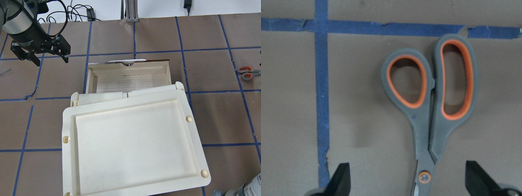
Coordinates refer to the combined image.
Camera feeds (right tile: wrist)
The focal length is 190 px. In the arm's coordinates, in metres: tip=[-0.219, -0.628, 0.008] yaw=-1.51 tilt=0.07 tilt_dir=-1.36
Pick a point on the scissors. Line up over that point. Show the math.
Scissors: pixel (423, 130)
Spot straight below the gripper: (404, 160)
Offset right in the picture: about 0.016 m
Offset up in the picture: about 0.030 m
Picture right, in the arm's axes = (cos(yaw), sin(yaw)) = (cos(-1.51), sin(-1.51)) = (0.061, -0.998)
Picture up, in the arm's axes = (-sin(yaw), cos(yaw)) = (0.998, 0.061)
Move = offset right * picture right + offset up * picture up = 0.016 * (0.061, -0.998) + 0.030 * (0.998, 0.061) = (0.031, -0.014) m
New position = tip + move = (-0.219, -0.628) + (0.031, -0.014) = (-0.188, -0.642) m
Distance to move = sqrt(0.031^2 + (-0.014)^2) = 0.034 m
Lined up before moving (within 0.02 m)? 0.034 >= 0.02, so no
